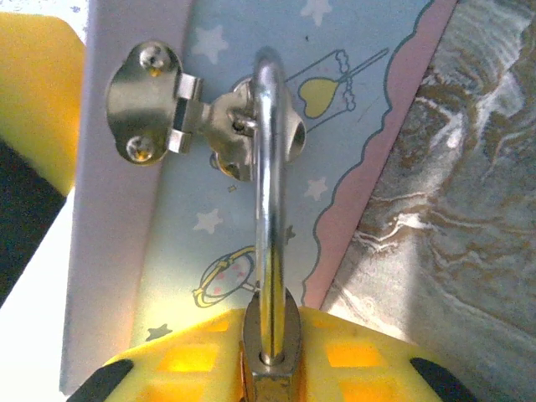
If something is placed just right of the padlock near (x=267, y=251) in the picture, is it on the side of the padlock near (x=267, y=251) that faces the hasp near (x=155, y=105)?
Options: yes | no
no
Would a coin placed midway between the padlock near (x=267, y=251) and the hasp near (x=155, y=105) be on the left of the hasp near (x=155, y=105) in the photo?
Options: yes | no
no
